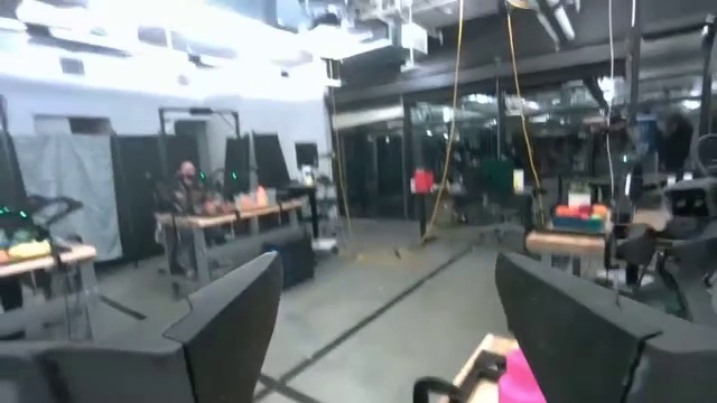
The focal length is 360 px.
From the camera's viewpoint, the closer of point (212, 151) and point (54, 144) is point (54, 144).
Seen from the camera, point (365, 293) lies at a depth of 3.56 m.
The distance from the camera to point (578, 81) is 4.10 m.
